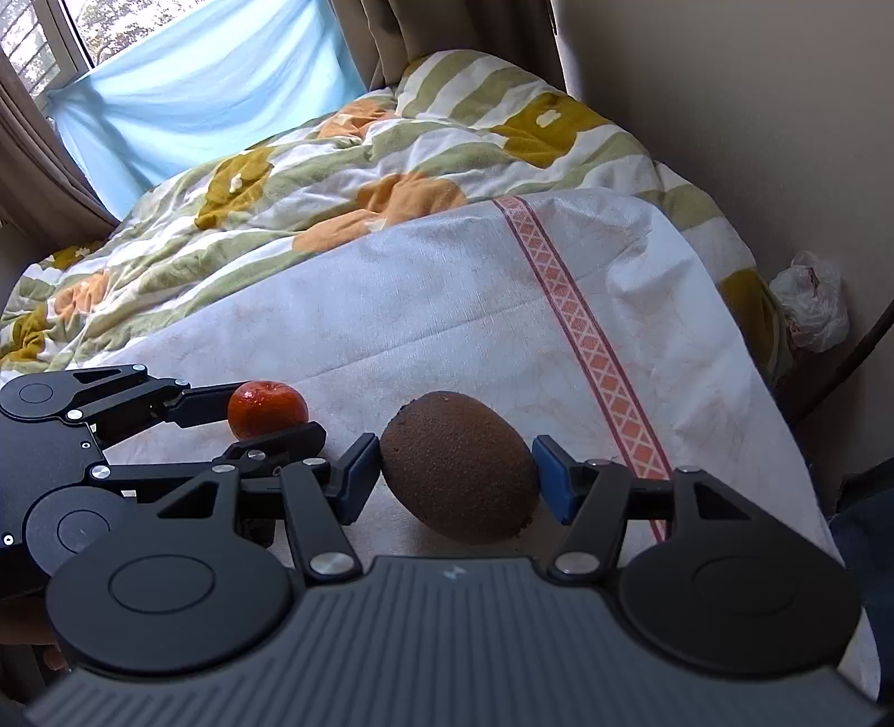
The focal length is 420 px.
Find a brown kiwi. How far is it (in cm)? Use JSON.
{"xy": [459, 467], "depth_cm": 12.1}
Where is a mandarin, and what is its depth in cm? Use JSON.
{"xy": [266, 406], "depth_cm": 17.4}
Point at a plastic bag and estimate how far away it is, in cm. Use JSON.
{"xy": [809, 302], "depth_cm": 44.0}
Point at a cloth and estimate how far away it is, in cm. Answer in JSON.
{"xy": [447, 312], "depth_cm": 23.0}
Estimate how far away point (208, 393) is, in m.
0.171
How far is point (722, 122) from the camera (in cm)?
55.8
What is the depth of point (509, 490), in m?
0.119
